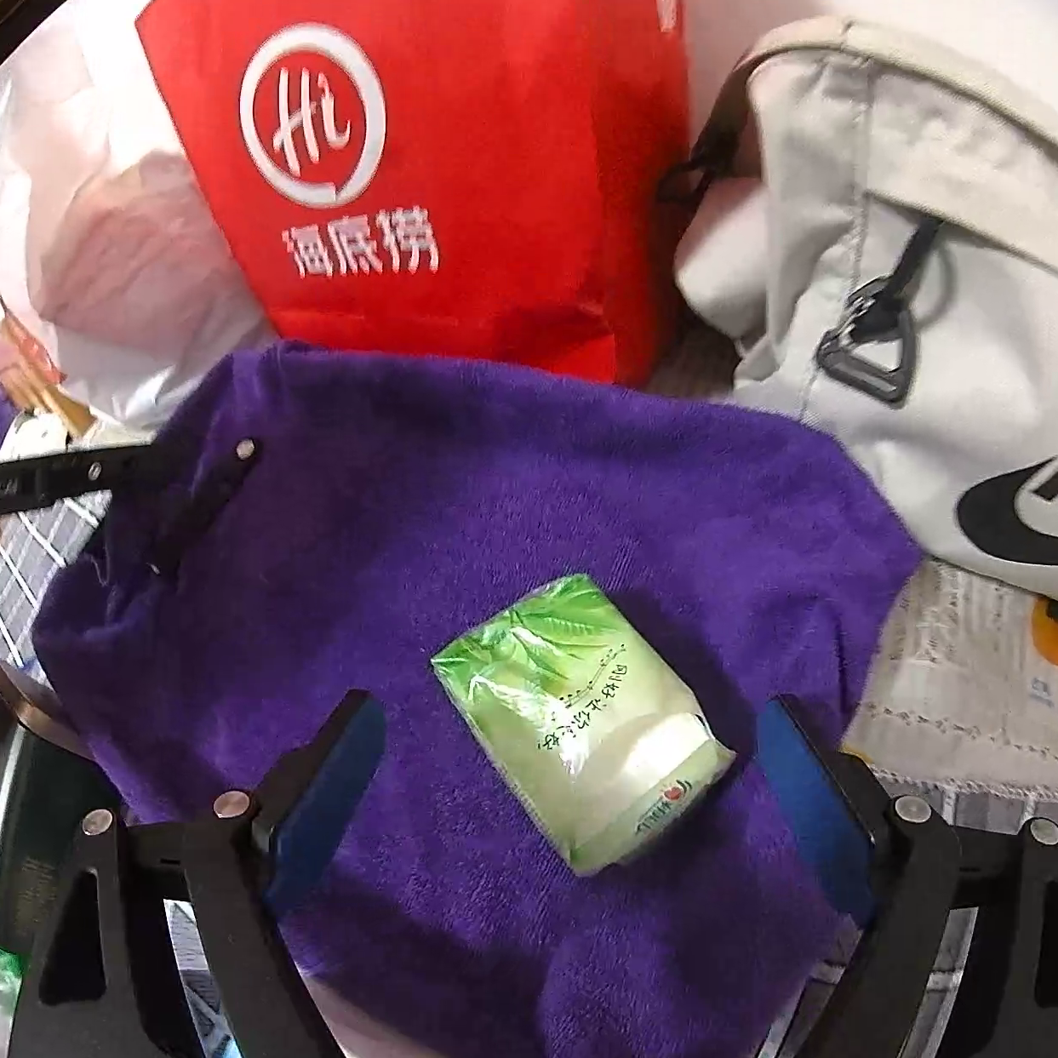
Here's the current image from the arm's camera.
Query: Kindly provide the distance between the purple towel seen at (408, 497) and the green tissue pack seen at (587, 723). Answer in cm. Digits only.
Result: 13.1
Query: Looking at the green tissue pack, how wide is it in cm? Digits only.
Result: 5.2
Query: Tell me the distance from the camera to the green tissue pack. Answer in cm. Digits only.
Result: 12.9
